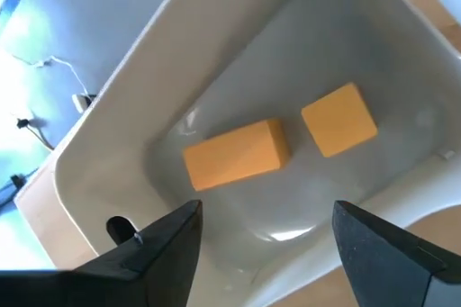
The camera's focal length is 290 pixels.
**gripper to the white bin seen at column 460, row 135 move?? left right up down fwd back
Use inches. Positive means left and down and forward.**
[-4.0, -0.7, 2.0]

